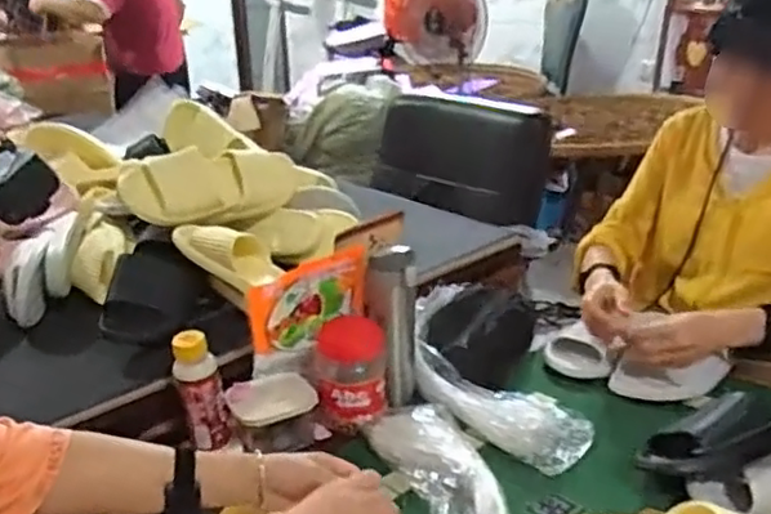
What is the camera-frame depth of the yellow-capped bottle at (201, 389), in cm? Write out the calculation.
Opposite edges: (184, 330), (218, 449)
True size across the line of sight: about 16.0 cm
Apparent size = sqrt((218 - 184)^2 + (449 - 330)^2) = 124 px
Focal length: about 770 px
Depth = focal length * true size / apparent size = 770 * 16.0 / 124 = 99.4 cm
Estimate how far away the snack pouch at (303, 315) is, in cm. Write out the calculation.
Opposite edges: (363, 247), (254, 376)
True size across the line of sight: about 23.1 cm
Apparent size = sqrt((363 - 254)^2 + (376 - 247)^2) = 169 px
Depth = focal length * true size / apparent size = 770 * 23.1 / 169 = 105.2 cm
